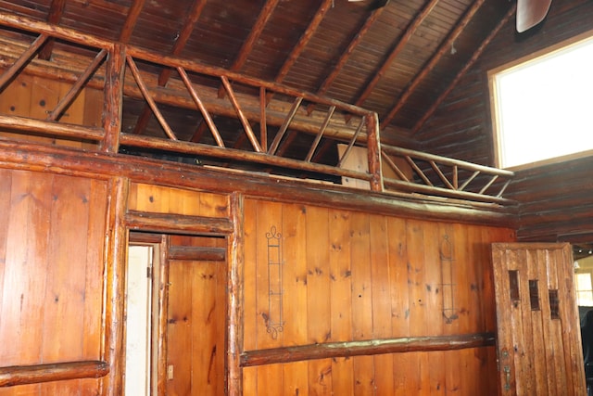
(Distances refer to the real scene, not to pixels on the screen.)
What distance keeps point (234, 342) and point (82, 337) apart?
1.23 m

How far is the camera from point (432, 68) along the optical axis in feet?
27.1

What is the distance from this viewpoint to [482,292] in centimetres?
684

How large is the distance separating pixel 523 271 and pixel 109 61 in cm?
524

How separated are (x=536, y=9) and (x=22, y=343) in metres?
4.45

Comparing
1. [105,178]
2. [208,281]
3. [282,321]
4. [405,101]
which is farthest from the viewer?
[405,101]

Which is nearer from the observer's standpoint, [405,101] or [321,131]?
[321,131]

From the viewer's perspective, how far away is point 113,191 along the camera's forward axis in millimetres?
4152

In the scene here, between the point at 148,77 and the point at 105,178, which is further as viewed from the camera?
the point at 148,77

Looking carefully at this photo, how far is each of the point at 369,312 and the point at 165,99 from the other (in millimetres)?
3548

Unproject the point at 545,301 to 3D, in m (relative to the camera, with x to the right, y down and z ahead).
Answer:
(3.02, 1.26, 6.56)

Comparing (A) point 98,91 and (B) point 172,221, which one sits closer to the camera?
(B) point 172,221

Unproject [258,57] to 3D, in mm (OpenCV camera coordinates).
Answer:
(-493, -1849, 7090)

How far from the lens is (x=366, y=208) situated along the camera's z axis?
5777 millimetres

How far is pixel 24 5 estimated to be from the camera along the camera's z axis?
5562 mm

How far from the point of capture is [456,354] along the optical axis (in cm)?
634

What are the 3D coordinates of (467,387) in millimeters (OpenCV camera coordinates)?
(2017, 2231, 6371)

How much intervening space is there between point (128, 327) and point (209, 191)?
200cm

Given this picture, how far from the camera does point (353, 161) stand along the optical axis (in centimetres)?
798

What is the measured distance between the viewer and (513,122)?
8180mm

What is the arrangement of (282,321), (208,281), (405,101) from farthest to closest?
(405,101)
(208,281)
(282,321)

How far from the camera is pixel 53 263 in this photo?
3854mm

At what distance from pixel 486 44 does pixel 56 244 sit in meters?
7.11
